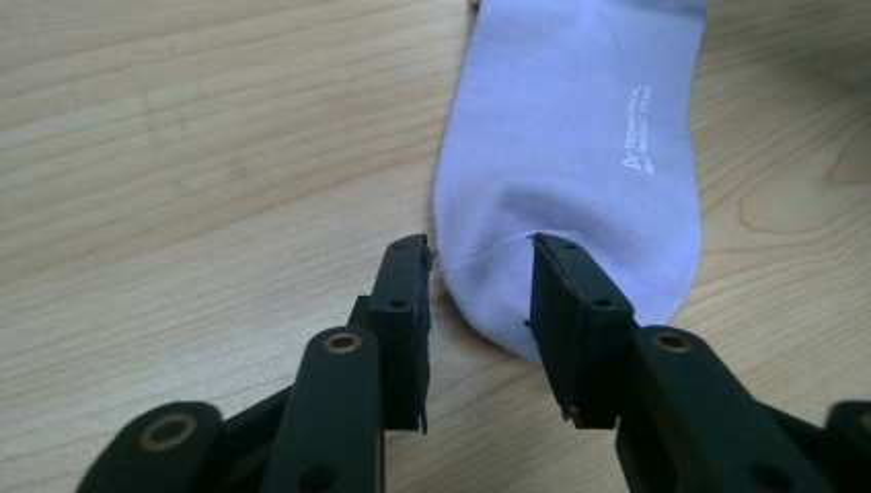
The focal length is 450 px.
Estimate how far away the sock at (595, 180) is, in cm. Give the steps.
True span ≈ 8.5 cm
Edge pixels: (436, 177), (697, 182)
Span in the image = √((697 − 436)² + (182 − 177)²) = 261 px
Depth = focal length × true span ÷ span in the image = 450 × 8.5 ÷ 261 = 14.7 cm
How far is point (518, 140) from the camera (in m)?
0.143
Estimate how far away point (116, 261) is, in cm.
11.8
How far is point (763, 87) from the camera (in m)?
0.170
